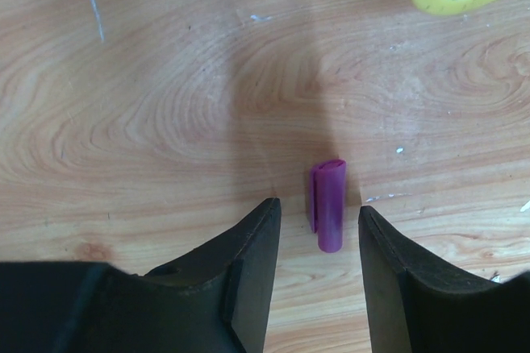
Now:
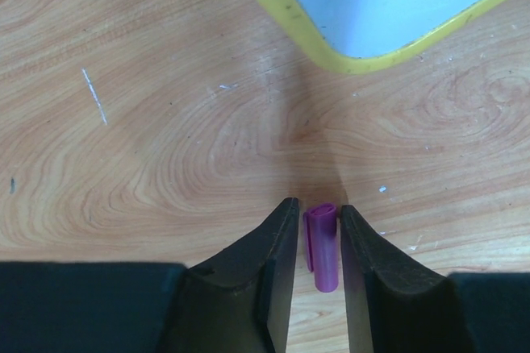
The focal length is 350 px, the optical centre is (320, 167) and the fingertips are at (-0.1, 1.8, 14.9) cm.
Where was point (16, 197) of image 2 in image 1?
out of view
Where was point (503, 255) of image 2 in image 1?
[495, 224]
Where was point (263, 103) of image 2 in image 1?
[296, 42]
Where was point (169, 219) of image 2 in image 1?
[163, 164]
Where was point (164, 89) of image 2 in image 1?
[185, 10]
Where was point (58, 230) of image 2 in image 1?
[15, 167]
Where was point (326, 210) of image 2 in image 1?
[335, 165]
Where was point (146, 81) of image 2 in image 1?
out of view
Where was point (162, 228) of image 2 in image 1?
[153, 173]
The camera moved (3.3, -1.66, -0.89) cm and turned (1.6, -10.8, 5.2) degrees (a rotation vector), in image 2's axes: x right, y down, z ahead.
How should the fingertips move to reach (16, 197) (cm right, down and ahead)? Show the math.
Same point in image 1: out of view, so can't triangulate
Estimated depth: about 15.9 cm
Right of the camera: about -14.0 cm
Down from the camera: about 1.4 cm
From the fingertips = (right, down, depth) - fingertips = (-14.0, 1.4, 15.9) - (-0.1, 1.8, 14.9) = (-13.9, -0.4, 1.0) cm
Between the fingers? no
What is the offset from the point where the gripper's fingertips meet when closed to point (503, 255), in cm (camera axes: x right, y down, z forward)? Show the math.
Same point in image 1: (495, 224)
Lens distortion: small
Without the rotation = (495, 224) rotated by (-1.6, 10.8, -5.2) degrees = (594, 220)
Parallax in x = 594 - 503 = 91 px
Pixels from centre = 594 - 320 = 274 px
Depth = (focal length * move right - pixels from centre * move ahead) / parallax = (350 * 3.3 - 274 * (-0.89)) / 91 = (1155 - (-243.86)) / 91 = 1398.86 / 91 = 15.4 cm
Right of the camera: about 8.2 cm
Down from the camera: about 3.9 cm
From the fingertips = (right, down, depth) - fingertips = (8.2, 3.9, 15.4) - (-0.1, 1.8, 14.9) = (8.3, 2.1, 0.5) cm
Between the fingers? no
